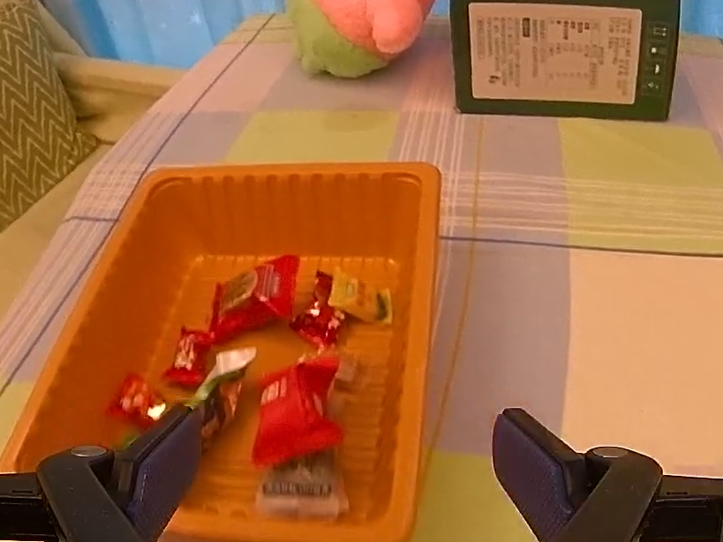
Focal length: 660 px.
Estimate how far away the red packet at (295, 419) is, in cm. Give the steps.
Real size ~ 4.8 cm
Edge pixels: (292, 365), (298, 456)
Size in pixels = sqrt((298 - 292)**2 + (456 - 365)**2) = 91 px
Distance = focal length * real size / size in pixels = 660 * 4.8 / 91 = 34.8 cm
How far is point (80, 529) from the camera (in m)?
0.071
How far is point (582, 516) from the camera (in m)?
0.075
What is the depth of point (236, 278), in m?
0.431
